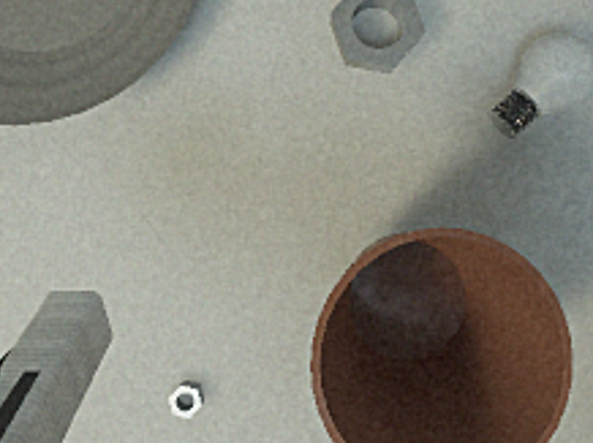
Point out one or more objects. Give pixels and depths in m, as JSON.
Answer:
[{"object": "cup", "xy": [442, 362], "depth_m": 0.266}, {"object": "nut", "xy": [390, 4], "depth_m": 0.247}, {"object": "bulb", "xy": [550, 82], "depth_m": 0.230}]

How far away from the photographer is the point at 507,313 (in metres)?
0.229

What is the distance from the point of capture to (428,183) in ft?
0.884

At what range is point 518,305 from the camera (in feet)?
0.712

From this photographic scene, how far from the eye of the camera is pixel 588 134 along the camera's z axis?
26.2 centimetres

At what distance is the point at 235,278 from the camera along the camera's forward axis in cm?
28.0

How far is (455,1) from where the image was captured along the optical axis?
0.846 feet

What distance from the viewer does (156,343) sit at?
0.285 meters
